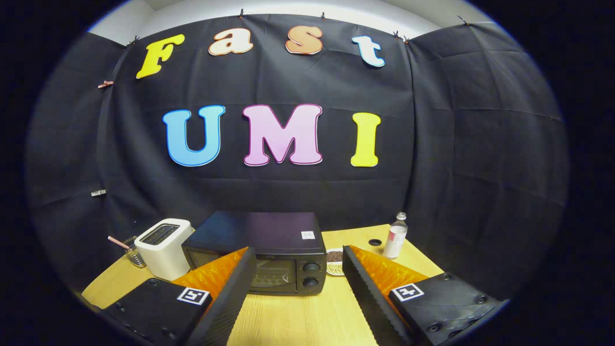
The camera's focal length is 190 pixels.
depth at pixel (445, 132)	802 mm.
black toaster oven (x, y)	(267, 253)
pixel (308, 70) depth estimate	808 mm.
